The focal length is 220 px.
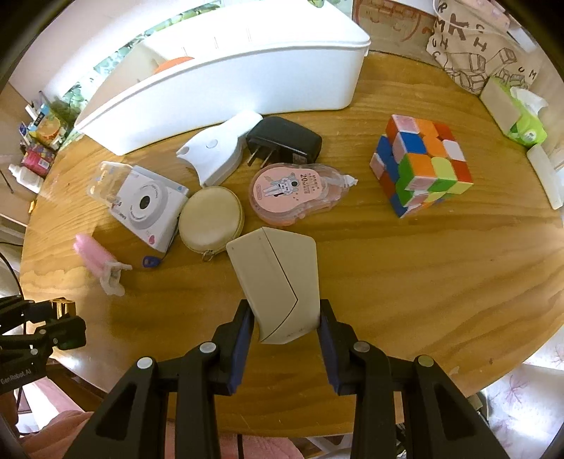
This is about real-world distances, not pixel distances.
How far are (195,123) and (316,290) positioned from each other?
7.87 inches

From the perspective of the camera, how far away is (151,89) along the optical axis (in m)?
0.122

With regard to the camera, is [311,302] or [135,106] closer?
[311,302]

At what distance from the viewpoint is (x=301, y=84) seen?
0.484ft

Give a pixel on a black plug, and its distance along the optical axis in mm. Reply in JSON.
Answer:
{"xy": [282, 145], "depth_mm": 153}

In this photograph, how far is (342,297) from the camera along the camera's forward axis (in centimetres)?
14.9

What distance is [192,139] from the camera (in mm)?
170

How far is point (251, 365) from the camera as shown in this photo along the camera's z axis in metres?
0.143

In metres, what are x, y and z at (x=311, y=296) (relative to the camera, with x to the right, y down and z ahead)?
(0.013, 0.023, 0.105)

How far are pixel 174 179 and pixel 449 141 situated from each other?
0.239 meters

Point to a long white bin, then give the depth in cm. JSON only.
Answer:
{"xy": [226, 88], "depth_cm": 14.5}

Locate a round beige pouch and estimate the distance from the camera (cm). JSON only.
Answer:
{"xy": [210, 219], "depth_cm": 15.3}

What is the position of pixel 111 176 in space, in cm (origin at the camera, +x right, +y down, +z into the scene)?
(-18.3, -7.7, 16.5)

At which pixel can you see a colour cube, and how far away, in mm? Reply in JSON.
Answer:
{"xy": [420, 170], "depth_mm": 107}

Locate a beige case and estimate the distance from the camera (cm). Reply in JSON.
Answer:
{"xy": [279, 279], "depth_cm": 10.6}

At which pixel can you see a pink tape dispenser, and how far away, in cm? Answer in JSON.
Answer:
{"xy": [293, 194], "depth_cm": 14.9}

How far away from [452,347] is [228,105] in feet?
0.963

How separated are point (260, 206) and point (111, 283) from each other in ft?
0.505

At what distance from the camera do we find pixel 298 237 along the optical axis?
11.3 centimetres

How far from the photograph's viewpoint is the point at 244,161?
178mm

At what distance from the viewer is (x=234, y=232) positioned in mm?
150

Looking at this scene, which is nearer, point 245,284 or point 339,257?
point 245,284

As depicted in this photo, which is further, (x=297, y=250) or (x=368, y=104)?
(x=368, y=104)
